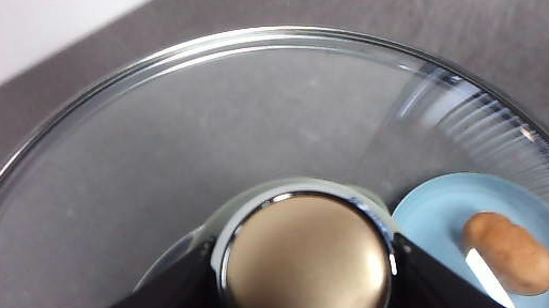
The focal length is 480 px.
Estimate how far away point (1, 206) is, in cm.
16.5
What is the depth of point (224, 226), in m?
0.12
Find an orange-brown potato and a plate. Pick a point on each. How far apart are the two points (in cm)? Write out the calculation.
Orange-brown potato: at (524, 266), depth ≈ 45.1 cm
Plate: at (431, 215), depth ≈ 53.6 cm
Difference in the image plane ≈ 7.3 cm
Depth difference = 53.6 - 45.1 = 8.5 cm
Total distance = √(difference in the image plane² + depth difference²) = √(7.3² + 8.5²) = 11.2 cm
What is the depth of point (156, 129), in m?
0.60
